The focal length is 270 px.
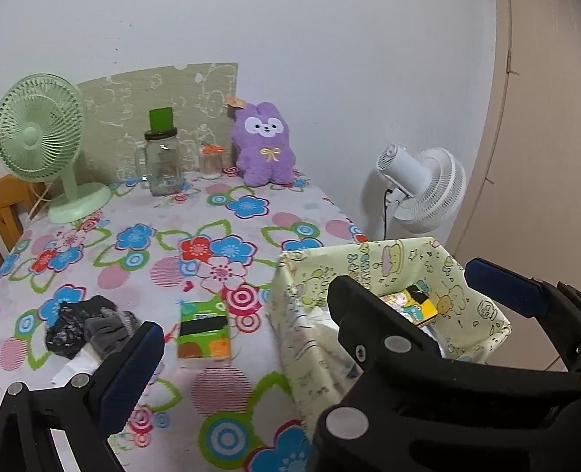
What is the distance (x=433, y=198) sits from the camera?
67.1 centimetres

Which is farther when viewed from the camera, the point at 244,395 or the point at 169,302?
the point at 169,302

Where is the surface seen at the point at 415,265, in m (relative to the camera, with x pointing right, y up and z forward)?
(0.152, -0.034, 0.299)

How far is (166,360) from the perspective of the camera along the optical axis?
0.232 meters

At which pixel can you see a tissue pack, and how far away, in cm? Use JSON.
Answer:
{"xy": [203, 331], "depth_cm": 24.2}

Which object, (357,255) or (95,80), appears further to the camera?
(95,80)

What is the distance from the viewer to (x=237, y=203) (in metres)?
0.517

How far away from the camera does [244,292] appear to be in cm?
32.5

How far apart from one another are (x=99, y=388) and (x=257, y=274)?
0.977ft

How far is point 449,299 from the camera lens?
25.2cm

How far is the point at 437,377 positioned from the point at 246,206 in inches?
19.05

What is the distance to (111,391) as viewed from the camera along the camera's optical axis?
59mm

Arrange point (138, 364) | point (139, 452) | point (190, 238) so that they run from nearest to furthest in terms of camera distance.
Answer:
point (138, 364), point (139, 452), point (190, 238)

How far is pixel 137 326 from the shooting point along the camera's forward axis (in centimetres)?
23.6

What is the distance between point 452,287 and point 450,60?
0.948 meters

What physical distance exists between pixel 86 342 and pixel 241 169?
0.471 meters

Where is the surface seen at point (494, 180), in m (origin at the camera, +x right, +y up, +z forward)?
(0.877, 0.246, 0.886)

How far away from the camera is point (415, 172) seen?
27.32 inches
